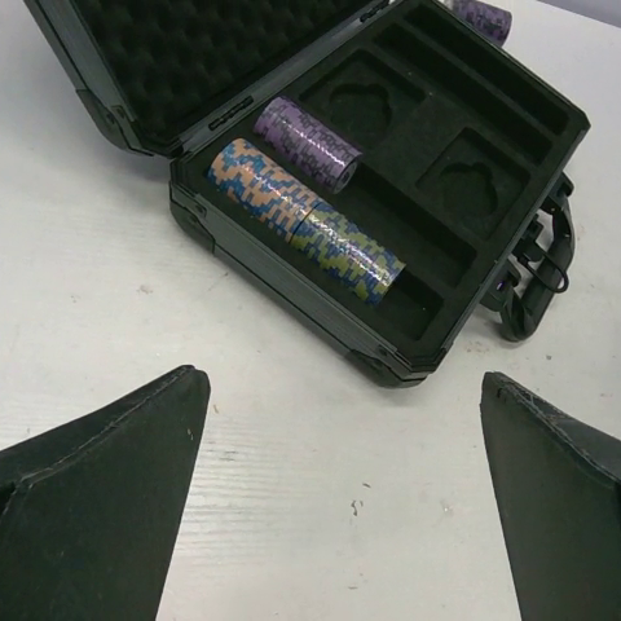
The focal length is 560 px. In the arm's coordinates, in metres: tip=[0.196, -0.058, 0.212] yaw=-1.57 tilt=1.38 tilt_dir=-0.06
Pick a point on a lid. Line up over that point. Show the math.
Lid: at (186, 51)
Going straight down, the gripper lands at: (234, 503)
Gap right in the picture ≈ -0.074 m
Gap up in the picture ≈ 0.266 m
Picture right, in the arm's axes = (cos(yaw), sin(yaw)) = (cos(-1.57), sin(-1.57)) = (0.001, -1.000)
Picture up, in the arm's axes = (-sin(yaw), cos(yaw)) = (1.000, 0.001)
Move = gap right × picture right + gap up × picture up = -0.074 × (0.001, -1.000) + 0.266 × (1.000, 0.001) = (0.266, 0.074) m
New position = tip + move = (0.196, -0.058) + (0.266, 0.074) = (0.462, 0.016) m
Distance to move = √(0.266² + 0.074²) = 0.276 m
Already lined up (within 0.02 m)? 0.276 ≥ 0.02, so no
